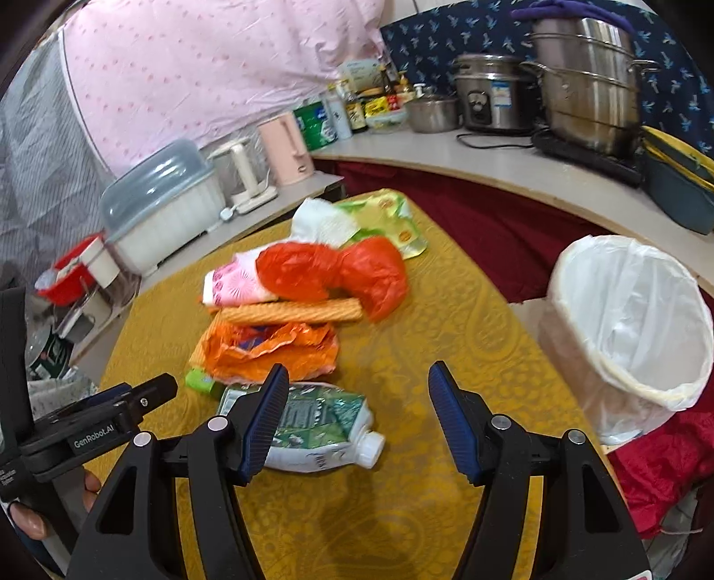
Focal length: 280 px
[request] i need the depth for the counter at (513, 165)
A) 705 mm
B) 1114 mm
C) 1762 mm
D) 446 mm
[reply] D)
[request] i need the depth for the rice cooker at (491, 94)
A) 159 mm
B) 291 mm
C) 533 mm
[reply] C)
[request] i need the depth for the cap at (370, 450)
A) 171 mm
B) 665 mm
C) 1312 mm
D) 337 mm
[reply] A)
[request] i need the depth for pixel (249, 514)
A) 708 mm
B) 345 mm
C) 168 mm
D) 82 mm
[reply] C)
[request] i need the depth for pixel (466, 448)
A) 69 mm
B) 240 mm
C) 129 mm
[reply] A)
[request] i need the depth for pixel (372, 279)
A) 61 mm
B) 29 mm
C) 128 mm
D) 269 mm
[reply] D)
